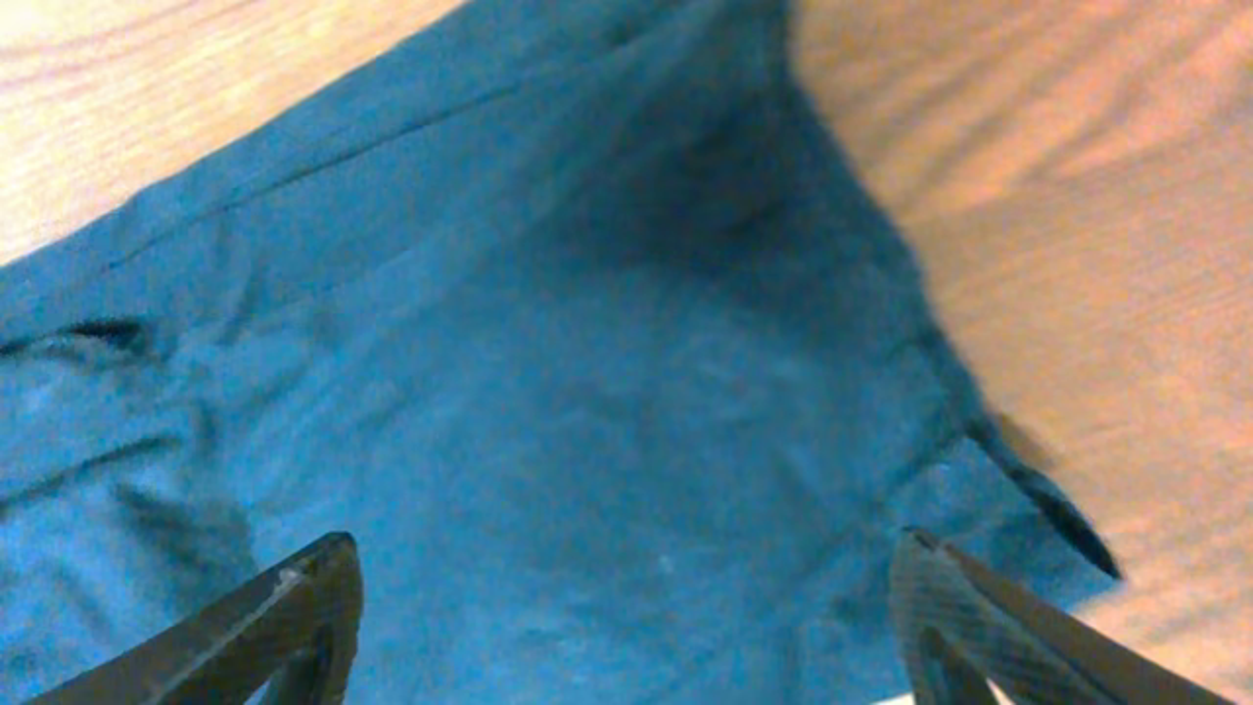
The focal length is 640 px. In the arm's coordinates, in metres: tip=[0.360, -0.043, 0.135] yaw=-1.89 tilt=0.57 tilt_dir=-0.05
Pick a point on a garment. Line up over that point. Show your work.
Garment: at (506, 326)
Going straight down, the gripper lands at: (689, 489)
Gap right in the image ≈ -0.074 m
Gap up in the image ≈ 0.063 m
Image right, in the arm's axes = (cos(yaw), sin(yaw)) = (cos(-1.89), sin(-1.89)) = (-0.314, -0.949)
Image up, in the arm's axes = (-sin(yaw), cos(yaw)) = (0.949, -0.314)
Move = gap right × image right + gap up × image up = -0.074 × (-0.314, -0.949) + 0.063 × (0.949, -0.314) = (0.083, 0.050) m
Target = tip + move = (0.360, -0.043) + (0.083, 0.050) = (0.443, 0.007) m
Distance to move = √(0.083² + 0.050²) = 0.097 m
Already lined up (within 0.02 m)? 0.097 ≥ 0.02, so no
